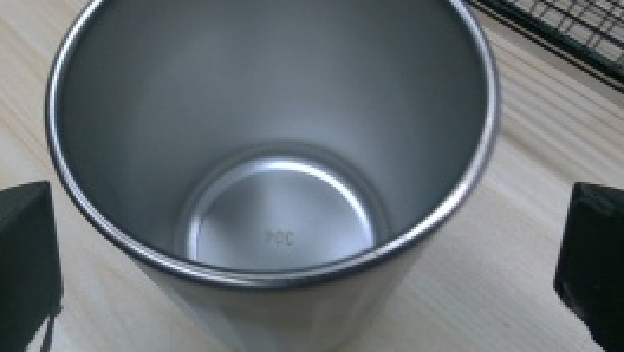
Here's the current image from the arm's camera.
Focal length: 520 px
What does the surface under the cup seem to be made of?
It seems to be made of light-coloured wood, or something with a wood-grain finish.
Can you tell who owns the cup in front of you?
No, I can't tell that.
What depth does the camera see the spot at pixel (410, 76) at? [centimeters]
It's about 13.3 centimetres away.
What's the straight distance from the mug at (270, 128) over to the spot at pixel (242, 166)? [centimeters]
My estimate is 1.8 centimetres.
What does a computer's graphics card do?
It produces the images that are shown on the screen and can also speed up certain heavy calculations.
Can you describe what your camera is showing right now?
I'm looking down into an empty, shiny cup on a pale surface, with the dark tips of my gripper on either side and part of a black wire grid at the top right.
